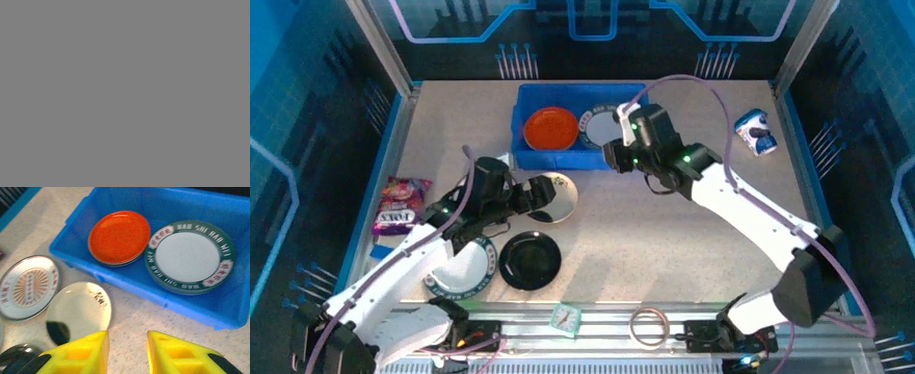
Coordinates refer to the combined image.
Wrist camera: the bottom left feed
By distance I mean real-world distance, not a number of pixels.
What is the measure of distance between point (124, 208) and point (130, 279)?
0.268m

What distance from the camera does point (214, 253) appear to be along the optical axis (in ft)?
1.061

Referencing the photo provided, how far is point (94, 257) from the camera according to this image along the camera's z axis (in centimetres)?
39.6

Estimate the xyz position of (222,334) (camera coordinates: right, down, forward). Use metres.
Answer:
(0.179, 0.098, 0.281)

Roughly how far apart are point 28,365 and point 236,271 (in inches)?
12.72

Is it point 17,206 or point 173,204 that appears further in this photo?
point 17,206

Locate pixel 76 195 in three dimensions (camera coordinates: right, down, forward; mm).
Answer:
(-170, -300, 525)

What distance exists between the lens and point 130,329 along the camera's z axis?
12.37 inches

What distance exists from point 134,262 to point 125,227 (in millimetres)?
96

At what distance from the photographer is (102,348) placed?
0.230ft

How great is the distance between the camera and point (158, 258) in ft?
1.134

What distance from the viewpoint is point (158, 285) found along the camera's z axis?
335mm

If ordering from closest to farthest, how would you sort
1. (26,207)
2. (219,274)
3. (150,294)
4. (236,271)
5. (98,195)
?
(150,294) → (236,271) → (219,274) → (98,195) → (26,207)

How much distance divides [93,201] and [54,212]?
0.720 feet

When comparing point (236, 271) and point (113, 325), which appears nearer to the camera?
point (236, 271)

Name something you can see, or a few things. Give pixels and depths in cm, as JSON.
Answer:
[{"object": "blue plastic bin", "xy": [128, 286], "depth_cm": 25.4}, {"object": "cream plate", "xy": [78, 309], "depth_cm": 35.0}, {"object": "sunburst plate", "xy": [28, 286], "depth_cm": 39.6}, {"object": "orange-red plate", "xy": [119, 237], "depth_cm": 38.6}]

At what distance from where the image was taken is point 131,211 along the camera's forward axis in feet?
1.378

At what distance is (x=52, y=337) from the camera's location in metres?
0.316
